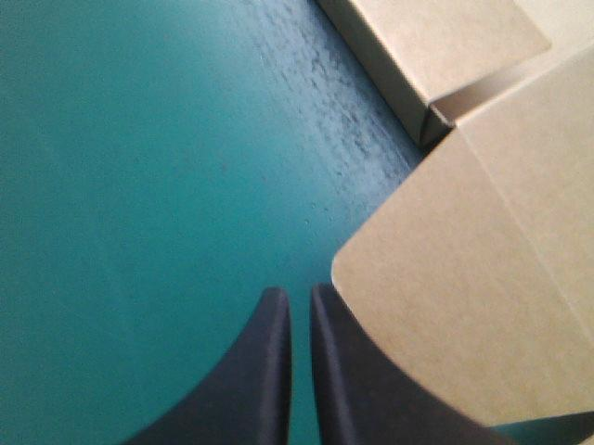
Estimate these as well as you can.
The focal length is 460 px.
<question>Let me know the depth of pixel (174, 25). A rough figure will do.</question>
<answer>It's roughly 39 centimetres from the lens.</answer>
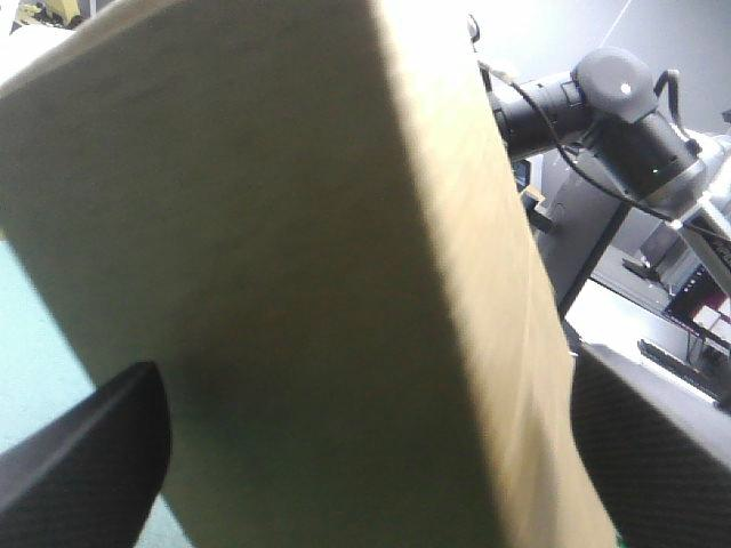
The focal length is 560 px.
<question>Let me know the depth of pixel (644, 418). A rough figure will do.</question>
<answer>It's roughly 9 centimetres from the lens.</answer>
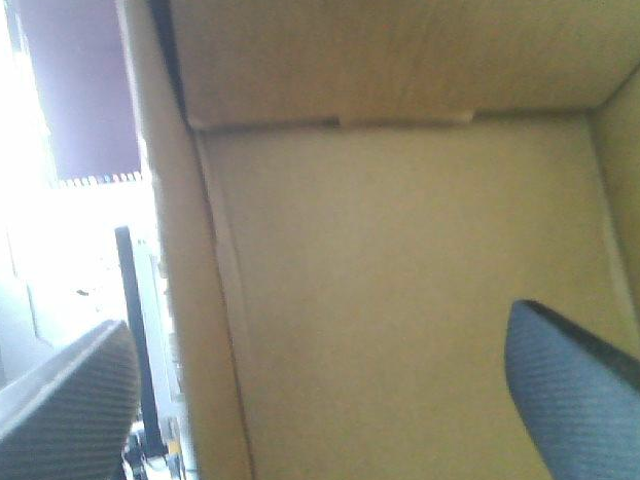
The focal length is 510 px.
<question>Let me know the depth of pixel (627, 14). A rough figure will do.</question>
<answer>It's roughly 20 centimetres from the lens.</answer>
